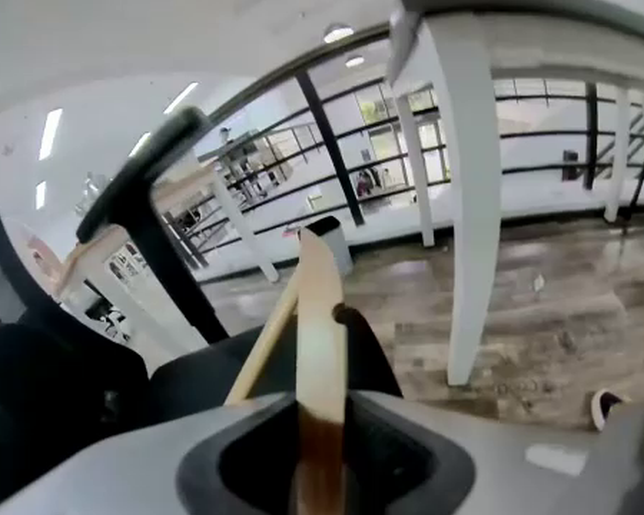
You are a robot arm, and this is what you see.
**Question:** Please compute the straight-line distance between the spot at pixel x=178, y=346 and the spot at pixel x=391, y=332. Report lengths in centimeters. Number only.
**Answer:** 82.2

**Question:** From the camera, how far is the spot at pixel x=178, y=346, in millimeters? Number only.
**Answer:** 686

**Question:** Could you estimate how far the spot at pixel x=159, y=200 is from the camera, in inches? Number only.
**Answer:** 26.6

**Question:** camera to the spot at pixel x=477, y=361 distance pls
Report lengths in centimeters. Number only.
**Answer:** 53.9

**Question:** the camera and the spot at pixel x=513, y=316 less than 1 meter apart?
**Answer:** yep

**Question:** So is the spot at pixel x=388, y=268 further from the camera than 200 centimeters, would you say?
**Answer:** nope

